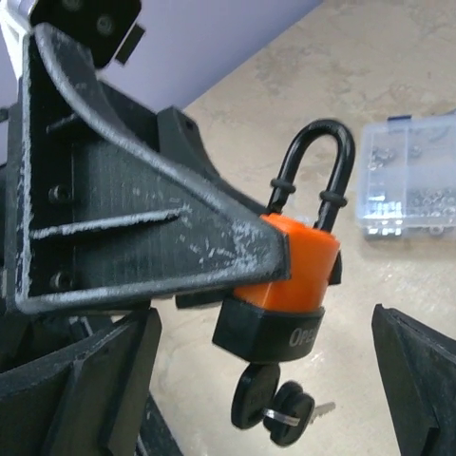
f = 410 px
1. If the black shackle were pushed directly away from the centre of the photo, which way would it move in the image, left or right?
Right.
2. If you swept your eyes down from the top edge of the picture, which of the orange padlock or the black shackle would you come to first?
The black shackle.
3. On which side should I place a label so it stays clear of the black shackle, left or right?
Left.
4. If the image is read out row by row starting from the top, is the black shackle reached before the orange padlock?
Yes.
